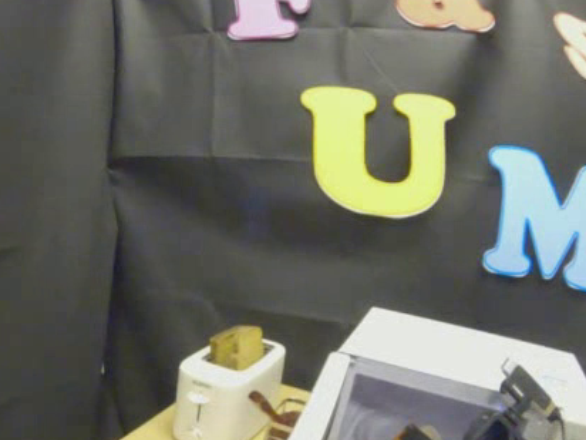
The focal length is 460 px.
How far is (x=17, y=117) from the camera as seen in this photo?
819 millimetres

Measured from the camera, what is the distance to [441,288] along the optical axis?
104.1 centimetres

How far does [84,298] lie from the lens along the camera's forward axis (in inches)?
38.98

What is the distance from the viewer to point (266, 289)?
110.2 centimetres

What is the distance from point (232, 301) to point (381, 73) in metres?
0.758

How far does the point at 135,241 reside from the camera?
1127mm

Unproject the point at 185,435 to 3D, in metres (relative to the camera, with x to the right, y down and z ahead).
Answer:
(-0.167, 0.424, 0.697)

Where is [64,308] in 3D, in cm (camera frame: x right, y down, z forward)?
(-52.3, 22.6, 93.0)

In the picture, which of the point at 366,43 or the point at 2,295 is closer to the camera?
the point at 2,295

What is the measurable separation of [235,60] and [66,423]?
115.4cm

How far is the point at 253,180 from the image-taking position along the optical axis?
1.098 m

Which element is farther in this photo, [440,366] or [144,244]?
[144,244]

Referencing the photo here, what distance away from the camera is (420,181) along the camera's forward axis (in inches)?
41.10

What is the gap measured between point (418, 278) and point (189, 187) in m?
0.605

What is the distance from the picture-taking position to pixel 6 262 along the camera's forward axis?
2.567 ft

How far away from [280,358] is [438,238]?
0.492 m

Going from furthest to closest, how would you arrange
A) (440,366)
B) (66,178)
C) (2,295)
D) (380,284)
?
(380,284), (66,178), (2,295), (440,366)

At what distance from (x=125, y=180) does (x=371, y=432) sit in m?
0.889

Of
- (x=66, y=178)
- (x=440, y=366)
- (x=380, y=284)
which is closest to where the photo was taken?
(x=440, y=366)

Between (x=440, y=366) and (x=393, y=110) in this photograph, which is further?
(x=393, y=110)

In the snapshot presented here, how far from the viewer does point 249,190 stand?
109.9 cm

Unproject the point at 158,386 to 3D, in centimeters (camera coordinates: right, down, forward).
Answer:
(-35.4, 52.0, 112.9)

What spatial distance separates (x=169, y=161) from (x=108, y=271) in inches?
14.13
